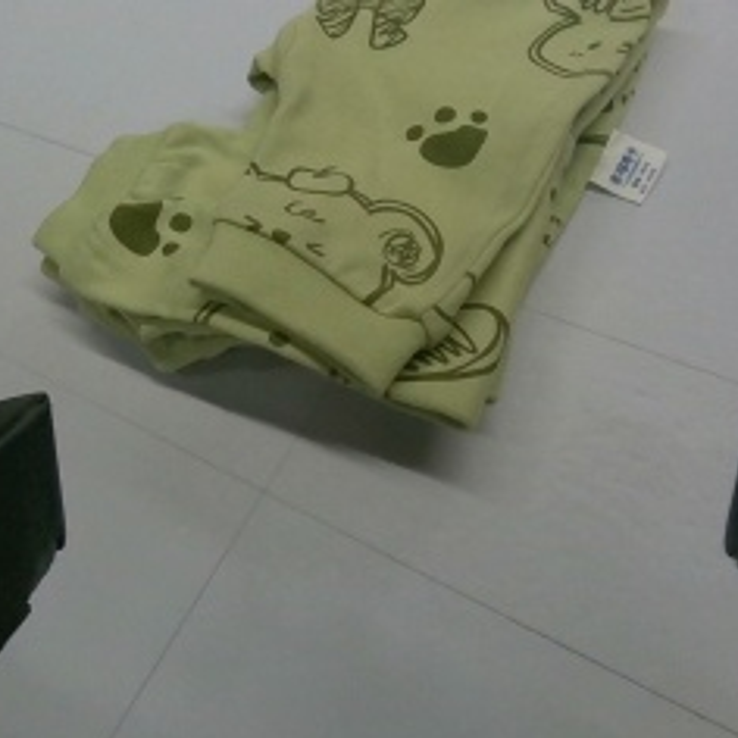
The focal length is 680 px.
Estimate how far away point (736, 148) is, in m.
0.244
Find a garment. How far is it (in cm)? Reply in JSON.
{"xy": [370, 189], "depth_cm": 21.6}
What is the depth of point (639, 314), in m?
0.215
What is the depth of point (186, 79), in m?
0.301
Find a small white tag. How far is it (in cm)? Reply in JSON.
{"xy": [626, 167], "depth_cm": 24.2}
